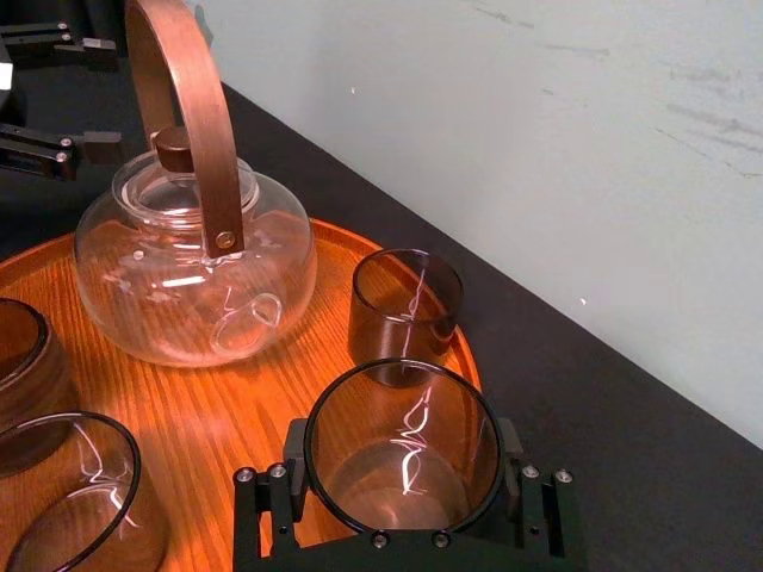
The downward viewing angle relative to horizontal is 40°.
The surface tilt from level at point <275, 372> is 0°.
